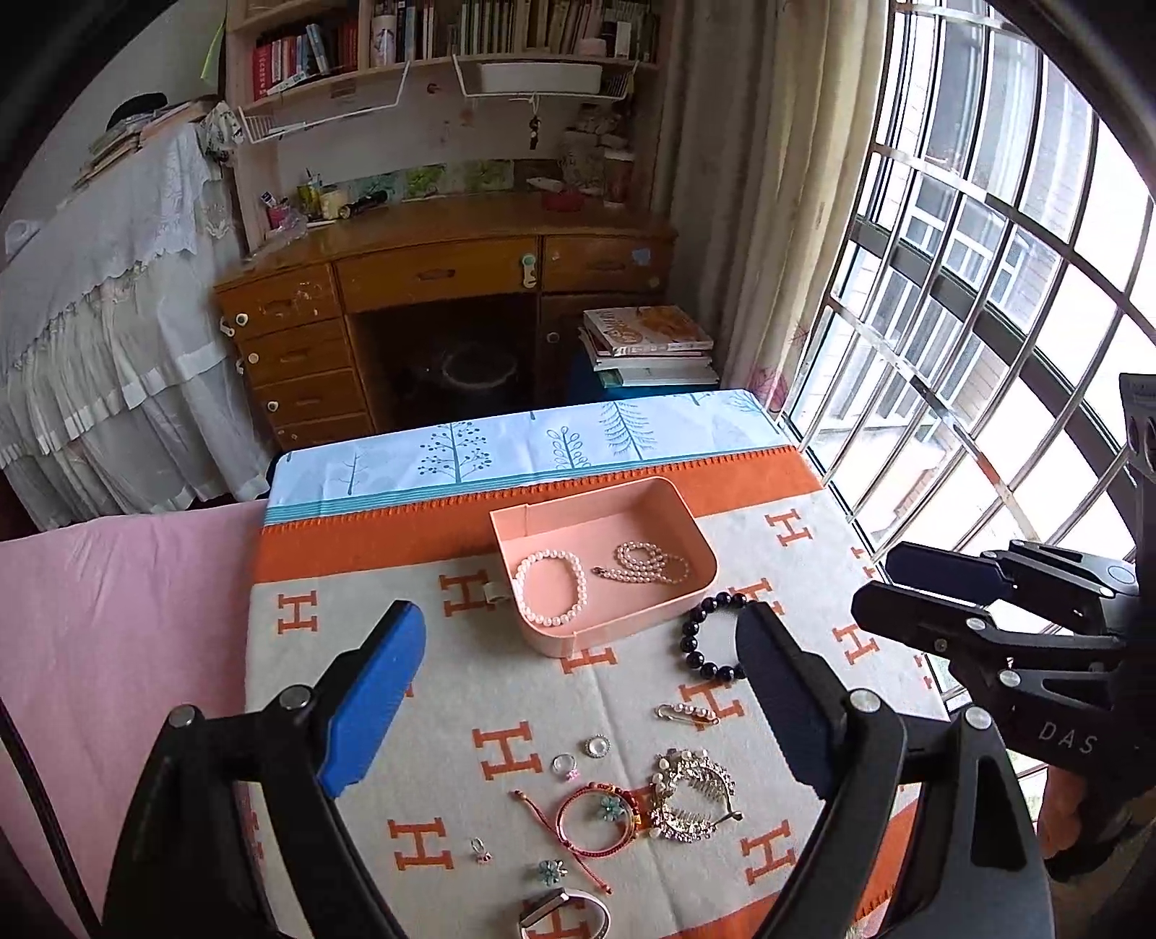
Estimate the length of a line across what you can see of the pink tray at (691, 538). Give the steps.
Real size ≈ 18.0 cm
Edges: (512, 590), (700, 531)
Size in the image = √((700 - 512)² + (590 - 531)²) = 197 px
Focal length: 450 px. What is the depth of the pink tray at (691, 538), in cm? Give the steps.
Distance = focal length × real size / size in the image = 450 × 18.0 / 197 = 41.1 cm
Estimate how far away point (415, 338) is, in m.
1.356
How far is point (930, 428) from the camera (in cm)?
158.0
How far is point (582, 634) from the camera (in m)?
0.329
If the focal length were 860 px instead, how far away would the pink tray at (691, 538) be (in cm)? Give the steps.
Distance = focal length × real size / size in the image = 860 × 18.0 / 197 = 78.6 cm
